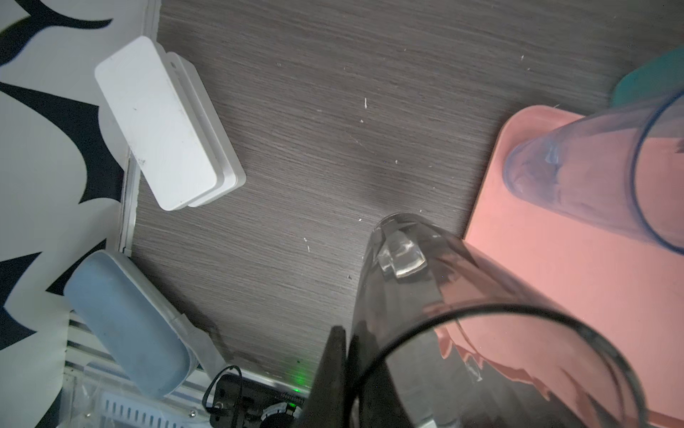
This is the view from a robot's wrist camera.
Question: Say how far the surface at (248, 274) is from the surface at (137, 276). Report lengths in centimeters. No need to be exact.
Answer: Somewhere around 13 centimetres.

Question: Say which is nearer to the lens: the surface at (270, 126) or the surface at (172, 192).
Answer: I'd say the surface at (172, 192).

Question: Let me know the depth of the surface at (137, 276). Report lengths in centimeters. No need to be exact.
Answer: It's about 29 centimetres away.

